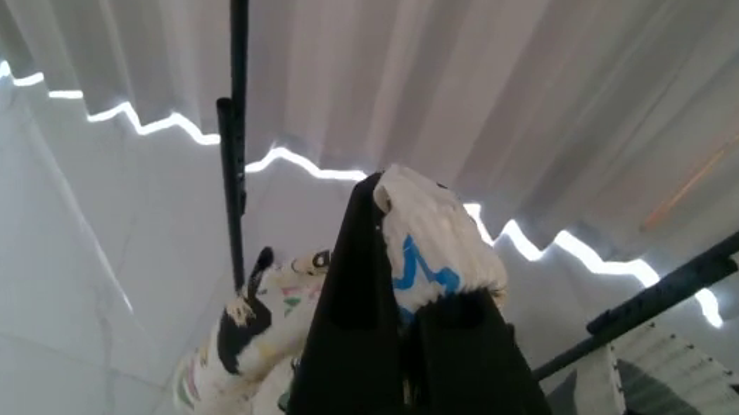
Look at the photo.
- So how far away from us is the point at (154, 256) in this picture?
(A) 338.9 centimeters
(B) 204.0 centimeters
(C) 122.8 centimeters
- C
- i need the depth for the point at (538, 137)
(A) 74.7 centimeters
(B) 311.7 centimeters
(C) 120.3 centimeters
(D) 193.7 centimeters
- C
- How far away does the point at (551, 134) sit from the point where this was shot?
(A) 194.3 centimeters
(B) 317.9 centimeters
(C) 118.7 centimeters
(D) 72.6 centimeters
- C
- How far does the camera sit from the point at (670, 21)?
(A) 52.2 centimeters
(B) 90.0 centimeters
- B
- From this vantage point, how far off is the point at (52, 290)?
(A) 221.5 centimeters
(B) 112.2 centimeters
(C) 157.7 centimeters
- B
